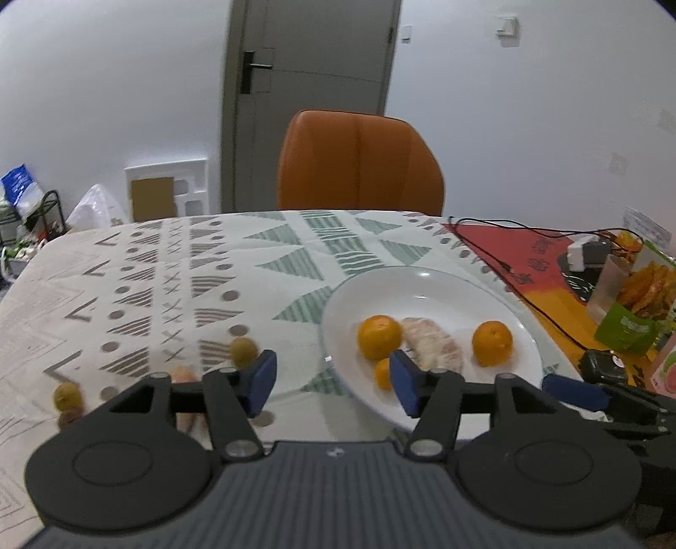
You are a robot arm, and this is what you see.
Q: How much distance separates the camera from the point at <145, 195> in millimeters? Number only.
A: 1390
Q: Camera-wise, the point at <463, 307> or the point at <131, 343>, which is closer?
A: point at <131, 343>
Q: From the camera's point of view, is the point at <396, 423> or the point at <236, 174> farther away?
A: point at <236, 174>
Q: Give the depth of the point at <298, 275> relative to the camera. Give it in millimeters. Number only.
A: 359
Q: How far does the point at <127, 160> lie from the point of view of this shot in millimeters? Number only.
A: 1302
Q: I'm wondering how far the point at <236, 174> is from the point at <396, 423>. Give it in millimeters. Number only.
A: 1645
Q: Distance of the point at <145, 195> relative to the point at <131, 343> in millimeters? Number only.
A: 1501
